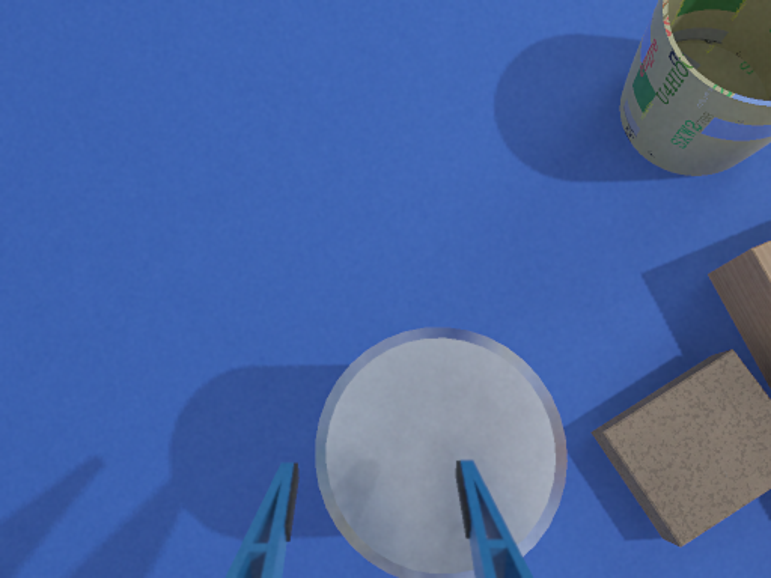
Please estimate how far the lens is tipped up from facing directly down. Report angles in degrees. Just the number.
13

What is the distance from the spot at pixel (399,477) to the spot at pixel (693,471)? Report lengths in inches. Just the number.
5.7

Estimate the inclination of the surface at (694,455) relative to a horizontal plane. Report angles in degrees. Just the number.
0

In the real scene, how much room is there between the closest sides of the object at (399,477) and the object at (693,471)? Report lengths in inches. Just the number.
1.2

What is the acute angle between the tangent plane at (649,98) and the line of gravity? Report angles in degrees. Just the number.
3

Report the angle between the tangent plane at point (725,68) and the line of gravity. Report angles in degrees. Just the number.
90

